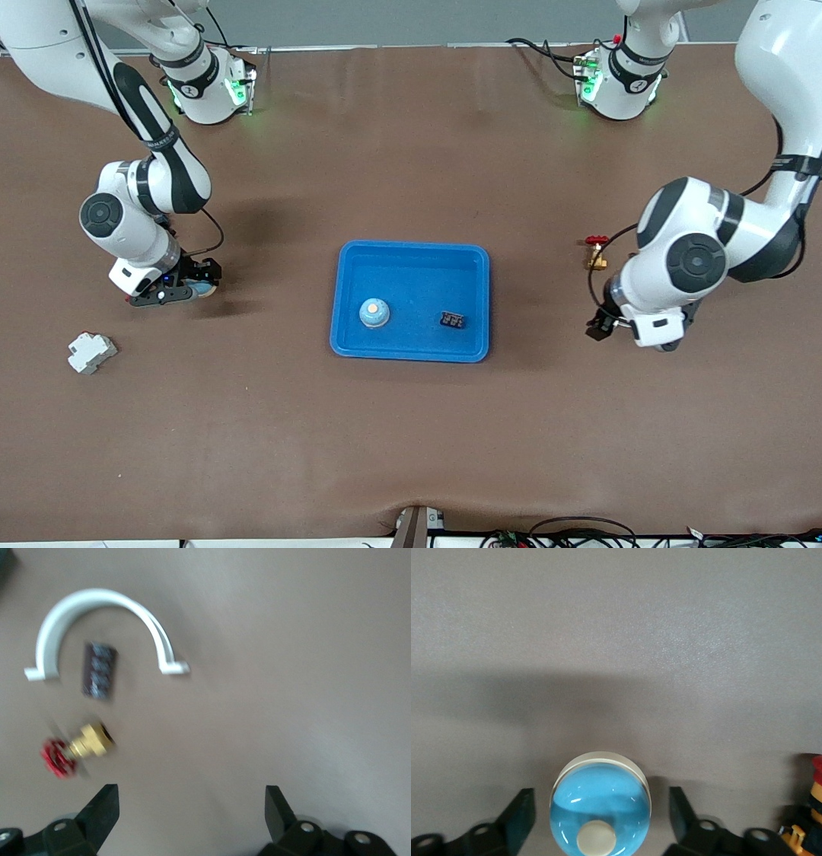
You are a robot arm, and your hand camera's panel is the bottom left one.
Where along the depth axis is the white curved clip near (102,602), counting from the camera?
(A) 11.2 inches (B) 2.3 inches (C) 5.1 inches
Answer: (A) 11.2 inches
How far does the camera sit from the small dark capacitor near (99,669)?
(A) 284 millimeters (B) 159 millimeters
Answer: (A) 284 millimeters
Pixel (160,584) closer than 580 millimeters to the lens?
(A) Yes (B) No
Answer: (A) Yes
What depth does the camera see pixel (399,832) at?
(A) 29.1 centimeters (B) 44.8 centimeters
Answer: (A) 29.1 centimeters
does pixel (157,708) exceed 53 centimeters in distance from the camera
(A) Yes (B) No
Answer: (B) No
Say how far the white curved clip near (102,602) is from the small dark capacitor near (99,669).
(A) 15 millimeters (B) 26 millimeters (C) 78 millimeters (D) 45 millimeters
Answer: (C) 78 millimeters
